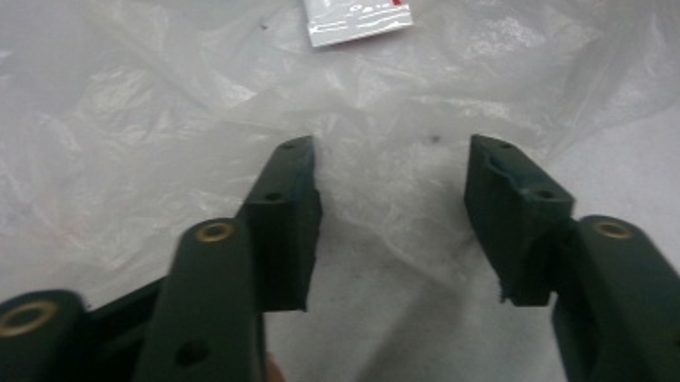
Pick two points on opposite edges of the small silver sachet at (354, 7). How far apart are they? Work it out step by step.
Physical size ~ 3.3 cm
Edge pixels: (306, 14), (400, 1)
Size in the image = sqrt((400 - 306)**2 + (14 - 1)**2) = 95 px
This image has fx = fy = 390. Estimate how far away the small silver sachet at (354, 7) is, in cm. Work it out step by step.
Distance = focal length * physical size / size in the image = 390 * 3.3 / 95 = 13.5 cm
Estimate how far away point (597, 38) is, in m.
0.135
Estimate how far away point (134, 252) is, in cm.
9.7
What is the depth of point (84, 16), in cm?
12.8
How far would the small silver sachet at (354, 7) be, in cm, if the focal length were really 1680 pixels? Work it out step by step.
Distance = focal length * physical size / size in the image = 1680 * 3.3 / 95 = 58.4 cm
